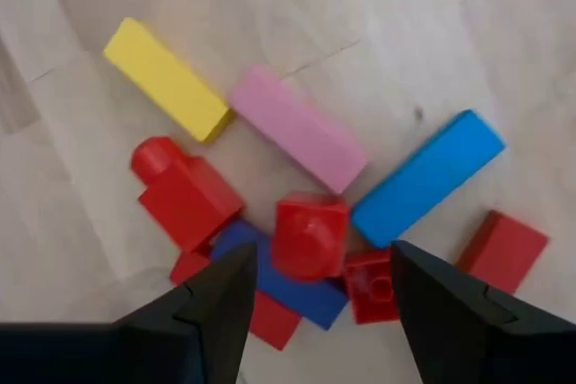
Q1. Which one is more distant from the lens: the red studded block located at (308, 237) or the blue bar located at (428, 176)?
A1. The blue bar

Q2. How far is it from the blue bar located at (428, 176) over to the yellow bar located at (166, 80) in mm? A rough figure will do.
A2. About 138 millimetres

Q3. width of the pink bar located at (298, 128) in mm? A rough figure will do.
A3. About 26 millimetres

